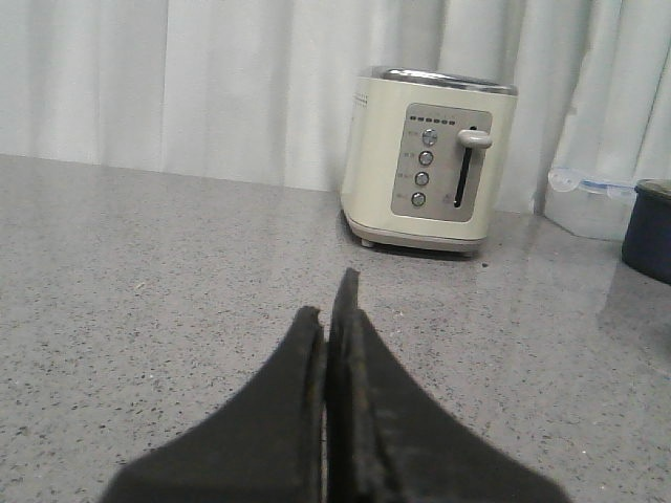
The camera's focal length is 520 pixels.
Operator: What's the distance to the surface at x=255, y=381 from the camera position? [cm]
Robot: 7.9 centimeters
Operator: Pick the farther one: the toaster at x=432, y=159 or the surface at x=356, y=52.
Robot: the surface at x=356, y=52
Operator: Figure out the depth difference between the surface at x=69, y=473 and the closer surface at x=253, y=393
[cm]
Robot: 14.2 centimeters
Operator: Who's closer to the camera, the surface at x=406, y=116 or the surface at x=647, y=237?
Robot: the surface at x=406, y=116
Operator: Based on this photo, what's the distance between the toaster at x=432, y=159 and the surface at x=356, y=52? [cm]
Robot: 30.8 centimeters
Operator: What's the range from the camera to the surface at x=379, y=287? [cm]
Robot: 44.2 centimeters
